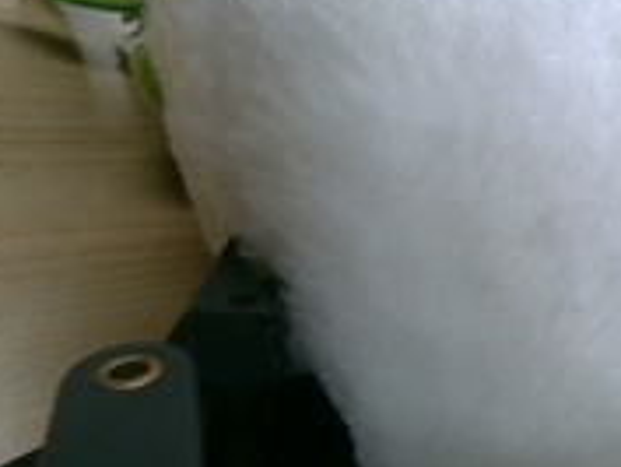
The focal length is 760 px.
Input: Tell me the distance from the camera to pixel (x=510, y=384). Round it.
Output: approx. 7 cm
Input: What distance is pixel (x=447, y=26) from the camera at? Round it.
Output: approx. 7 cm
Input: Distance of pixel (x=342, y=254) from the lens? Round it.
Output: approx. 8 cm
Input: Report the depth value at pixel (x=482, y=300). Round it.
Output: approx. 7 cm
Input: Camera-to-pixel (x=471, y=391) range? Round it.
Output: approx. 7 cm
Input: Distance, pixel (x=342, y=254) to pixel (x=510, y=384)? Round it.
Output: approx. 2 cm
Input: How far away from the viewer does pixel (x=605, y=229) sit? Round it.
Output: approx. 7 cm
